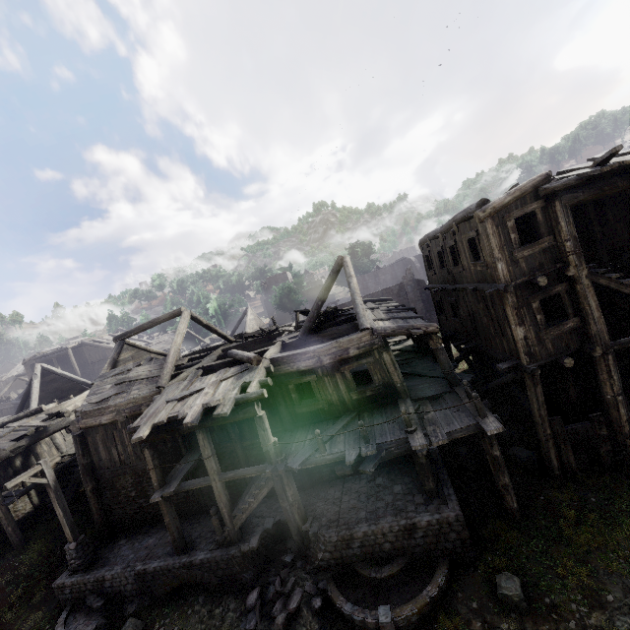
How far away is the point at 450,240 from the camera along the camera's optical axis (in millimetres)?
14195

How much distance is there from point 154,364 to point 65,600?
31.6ft

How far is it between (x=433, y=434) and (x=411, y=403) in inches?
77.2

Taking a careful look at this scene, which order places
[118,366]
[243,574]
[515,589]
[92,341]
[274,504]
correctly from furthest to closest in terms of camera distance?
[92,341] > [118,366] > [274,504] > [243,574] > [515,589]

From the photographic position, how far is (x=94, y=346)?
4116cm

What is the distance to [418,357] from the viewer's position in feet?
54.7

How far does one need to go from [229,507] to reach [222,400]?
163 inches

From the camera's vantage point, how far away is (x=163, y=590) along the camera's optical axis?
1154 cm

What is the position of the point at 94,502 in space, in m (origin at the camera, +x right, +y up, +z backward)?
(-10.13, -8.60, -14.45)

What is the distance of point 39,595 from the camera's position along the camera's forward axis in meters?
13.7

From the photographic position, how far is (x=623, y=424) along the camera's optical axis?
1022cm

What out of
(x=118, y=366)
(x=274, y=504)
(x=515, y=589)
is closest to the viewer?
(x=515, y=589)

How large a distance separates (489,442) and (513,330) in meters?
3.81

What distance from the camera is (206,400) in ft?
36.2

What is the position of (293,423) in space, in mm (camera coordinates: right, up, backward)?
(-876, -4503, -13039)

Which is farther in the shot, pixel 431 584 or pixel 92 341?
pixel 92 341

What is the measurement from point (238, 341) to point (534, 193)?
16.7 m

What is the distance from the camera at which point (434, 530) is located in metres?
9.46

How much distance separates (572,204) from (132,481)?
20.4 meters

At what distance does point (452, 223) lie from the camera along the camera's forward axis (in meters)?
13.1

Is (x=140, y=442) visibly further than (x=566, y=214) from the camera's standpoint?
Yes

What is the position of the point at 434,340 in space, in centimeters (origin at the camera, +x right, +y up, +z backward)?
(463, -97, -1219)

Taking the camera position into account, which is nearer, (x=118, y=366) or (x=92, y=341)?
(x=118, y=366)
